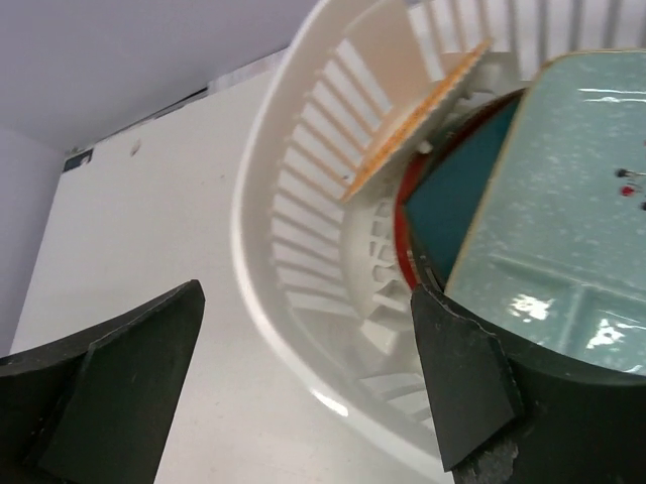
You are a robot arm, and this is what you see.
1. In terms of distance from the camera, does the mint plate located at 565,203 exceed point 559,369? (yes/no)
Yes
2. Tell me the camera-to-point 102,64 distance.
Around 65.2 cm
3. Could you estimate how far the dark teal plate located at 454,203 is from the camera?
Around 27.6 cm
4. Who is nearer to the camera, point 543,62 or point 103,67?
Point 543,62
